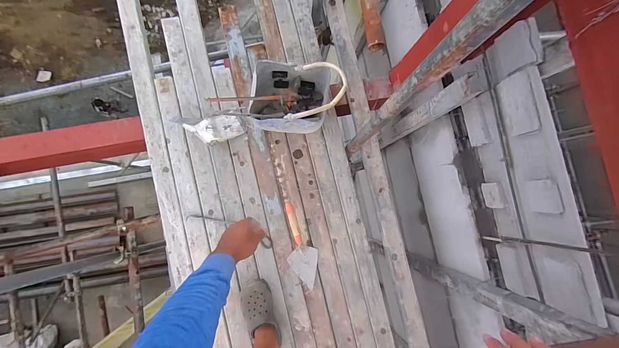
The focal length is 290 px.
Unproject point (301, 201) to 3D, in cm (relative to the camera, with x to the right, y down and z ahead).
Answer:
(-3.3, 12.0, 125.8)

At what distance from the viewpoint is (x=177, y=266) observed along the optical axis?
3.909ft

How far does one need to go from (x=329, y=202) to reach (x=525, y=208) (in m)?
0.691

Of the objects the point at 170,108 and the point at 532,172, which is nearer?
the point at 532,172

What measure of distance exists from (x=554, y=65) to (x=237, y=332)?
4.702ft

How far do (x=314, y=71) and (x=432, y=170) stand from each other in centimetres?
70.1

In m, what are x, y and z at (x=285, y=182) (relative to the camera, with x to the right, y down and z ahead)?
(-0.102, 0.038, 1.258)

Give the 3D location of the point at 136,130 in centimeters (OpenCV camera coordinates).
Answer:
(-75.2, -19.1, 128.2)

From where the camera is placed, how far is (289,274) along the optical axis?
4.003 ft

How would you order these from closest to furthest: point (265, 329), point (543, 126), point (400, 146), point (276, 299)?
point (543, 126)
point (265, 329)
point (276, 299)
point (400, 146)

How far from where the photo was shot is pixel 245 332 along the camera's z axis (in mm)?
1194

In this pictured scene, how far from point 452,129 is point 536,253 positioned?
523 mm

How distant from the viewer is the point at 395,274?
1274mm

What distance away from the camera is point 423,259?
1.591 m

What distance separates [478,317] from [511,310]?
0.356 m

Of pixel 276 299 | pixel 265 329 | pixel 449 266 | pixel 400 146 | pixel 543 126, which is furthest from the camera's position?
pixel 400 146

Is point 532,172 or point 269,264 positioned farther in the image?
point 269,264

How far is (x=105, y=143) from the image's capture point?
4.087ft

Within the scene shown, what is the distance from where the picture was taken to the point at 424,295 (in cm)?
163.2

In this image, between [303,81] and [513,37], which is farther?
[303,81]

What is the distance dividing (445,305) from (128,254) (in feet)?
5.529

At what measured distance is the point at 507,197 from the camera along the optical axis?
41.56 inches

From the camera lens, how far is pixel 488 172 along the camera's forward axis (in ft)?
3.766
